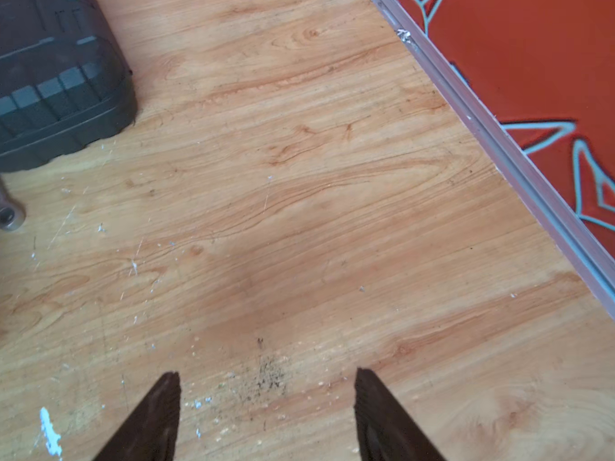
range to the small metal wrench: 24.3 cm
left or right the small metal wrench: left
